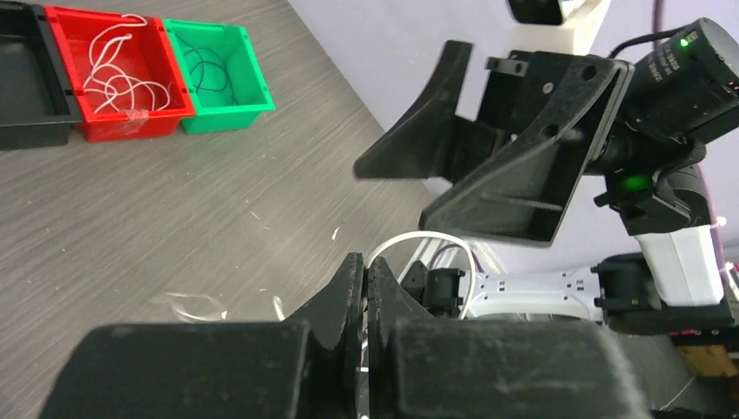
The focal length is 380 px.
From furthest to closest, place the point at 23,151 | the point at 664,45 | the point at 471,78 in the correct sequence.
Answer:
the point at 471,78 > the point at 23,151 > the point at 664,45

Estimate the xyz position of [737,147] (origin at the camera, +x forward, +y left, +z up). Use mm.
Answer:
(566, -559, 97)

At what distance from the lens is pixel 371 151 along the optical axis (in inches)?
10.00

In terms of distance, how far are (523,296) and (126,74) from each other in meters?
0.64

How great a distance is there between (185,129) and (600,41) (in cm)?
64.8

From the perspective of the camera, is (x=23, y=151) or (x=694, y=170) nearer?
(x=694, y=170)

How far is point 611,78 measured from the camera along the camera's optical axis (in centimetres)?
17.3

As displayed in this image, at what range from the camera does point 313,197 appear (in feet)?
2.18

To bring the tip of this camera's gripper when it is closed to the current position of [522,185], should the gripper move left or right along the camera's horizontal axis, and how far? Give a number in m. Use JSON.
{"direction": "right", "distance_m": 0.083}

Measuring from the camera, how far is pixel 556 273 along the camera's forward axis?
54.8cm

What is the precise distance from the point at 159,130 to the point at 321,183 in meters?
0.27

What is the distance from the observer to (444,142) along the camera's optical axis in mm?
279

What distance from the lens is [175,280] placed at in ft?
1.59

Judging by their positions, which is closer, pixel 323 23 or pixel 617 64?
pixel 617 64

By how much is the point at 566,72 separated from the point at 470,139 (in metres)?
0.07

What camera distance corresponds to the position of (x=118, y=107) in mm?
498

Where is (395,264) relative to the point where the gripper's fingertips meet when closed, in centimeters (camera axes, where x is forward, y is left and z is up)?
(59.4, -5.3, -8.6)

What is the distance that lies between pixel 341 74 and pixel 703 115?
0.68 m

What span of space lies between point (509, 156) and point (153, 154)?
49.6cm

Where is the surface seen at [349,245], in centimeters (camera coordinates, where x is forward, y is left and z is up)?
(68.4, 3.7, -6.1)

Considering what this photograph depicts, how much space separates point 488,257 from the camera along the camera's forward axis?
3.061ft

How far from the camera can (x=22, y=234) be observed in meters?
0.40

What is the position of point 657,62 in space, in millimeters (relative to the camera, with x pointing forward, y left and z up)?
(227, -176, 91)

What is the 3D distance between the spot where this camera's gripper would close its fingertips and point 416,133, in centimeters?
14.0

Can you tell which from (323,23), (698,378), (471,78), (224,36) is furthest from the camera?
(698,378)

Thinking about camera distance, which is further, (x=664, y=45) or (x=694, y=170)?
(x=694, y=170)

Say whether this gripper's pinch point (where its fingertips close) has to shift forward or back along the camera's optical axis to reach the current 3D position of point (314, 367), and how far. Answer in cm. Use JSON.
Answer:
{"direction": "back", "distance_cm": 10.5}
